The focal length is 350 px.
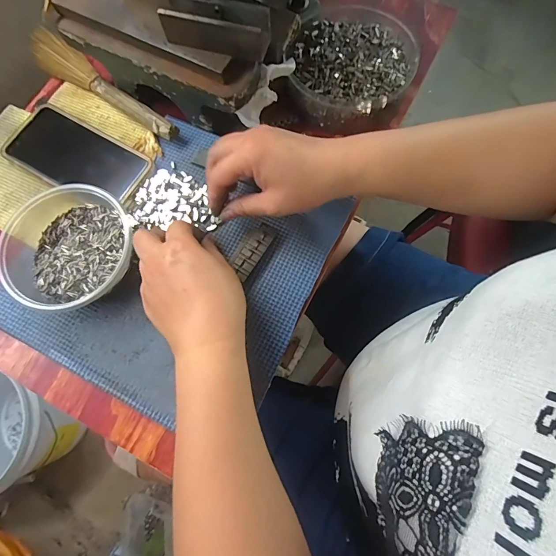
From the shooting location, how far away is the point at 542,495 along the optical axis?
14.6cm

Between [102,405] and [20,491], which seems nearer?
[102,405]

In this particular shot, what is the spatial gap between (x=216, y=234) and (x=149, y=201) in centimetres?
7.7

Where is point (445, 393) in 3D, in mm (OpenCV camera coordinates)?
(97, 67, 204)

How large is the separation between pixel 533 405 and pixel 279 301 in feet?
0.681

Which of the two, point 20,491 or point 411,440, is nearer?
point 411,440

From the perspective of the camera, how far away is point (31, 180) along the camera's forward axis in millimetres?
375

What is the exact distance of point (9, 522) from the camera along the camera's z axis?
78.7cm

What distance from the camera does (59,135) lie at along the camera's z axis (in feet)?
1.249

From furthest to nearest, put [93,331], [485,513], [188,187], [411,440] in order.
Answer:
[188,187], [93,331], [411,440], [485,513]

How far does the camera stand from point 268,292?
334 mm

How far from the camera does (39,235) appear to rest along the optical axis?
341mm

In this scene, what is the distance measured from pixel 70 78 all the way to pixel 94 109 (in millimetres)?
52

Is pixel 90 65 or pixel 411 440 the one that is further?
pixel 90 65

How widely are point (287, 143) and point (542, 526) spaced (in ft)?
0.853

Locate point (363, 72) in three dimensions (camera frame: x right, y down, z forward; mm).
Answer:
(87, -208, 358)

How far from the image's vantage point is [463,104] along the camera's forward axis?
150.6cm

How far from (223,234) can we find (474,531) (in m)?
0.288

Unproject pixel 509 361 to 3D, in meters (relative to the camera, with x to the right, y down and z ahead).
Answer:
(0.124, 0.045, 0.189)

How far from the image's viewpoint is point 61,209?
13.30 inches

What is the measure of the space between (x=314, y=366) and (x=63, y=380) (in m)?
0.816

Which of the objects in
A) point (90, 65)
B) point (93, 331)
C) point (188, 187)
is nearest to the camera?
point (93, 331)

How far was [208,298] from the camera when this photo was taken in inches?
10.13
